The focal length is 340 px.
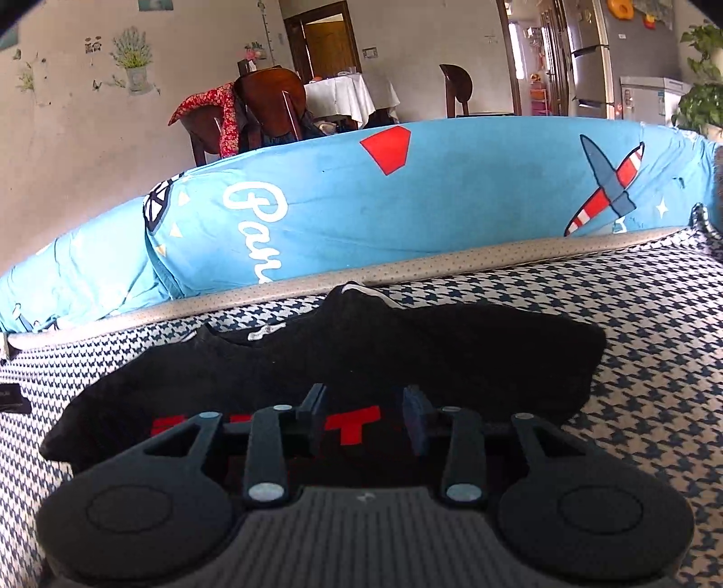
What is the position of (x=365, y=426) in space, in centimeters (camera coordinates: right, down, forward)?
(0.1, 8.1, 23.5)

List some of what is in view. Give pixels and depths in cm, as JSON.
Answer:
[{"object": "blue printed backrest", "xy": [407, 204], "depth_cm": 38.1}, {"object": "black garment", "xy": [362, 358], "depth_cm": 27.1}]

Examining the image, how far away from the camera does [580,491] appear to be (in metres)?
0.05

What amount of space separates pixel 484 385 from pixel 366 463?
0.321 ft

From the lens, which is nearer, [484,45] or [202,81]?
[202,81]

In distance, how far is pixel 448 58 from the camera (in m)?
2.87

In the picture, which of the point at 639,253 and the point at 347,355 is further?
the point at 639,253

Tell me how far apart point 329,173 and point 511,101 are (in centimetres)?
386.1

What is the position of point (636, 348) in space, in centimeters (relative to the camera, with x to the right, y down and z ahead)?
(24.2, 3.0, 22.6)

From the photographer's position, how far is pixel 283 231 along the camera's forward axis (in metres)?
0.40

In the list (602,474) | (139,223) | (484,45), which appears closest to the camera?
(602,474)

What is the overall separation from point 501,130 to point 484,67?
12.226ft

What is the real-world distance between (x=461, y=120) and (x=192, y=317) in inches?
16.87

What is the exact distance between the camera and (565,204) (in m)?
0.36

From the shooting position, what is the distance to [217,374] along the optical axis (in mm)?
289

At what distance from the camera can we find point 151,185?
1.42 metres

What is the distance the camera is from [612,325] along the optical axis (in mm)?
254

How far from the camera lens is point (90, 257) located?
42.2 centimetres
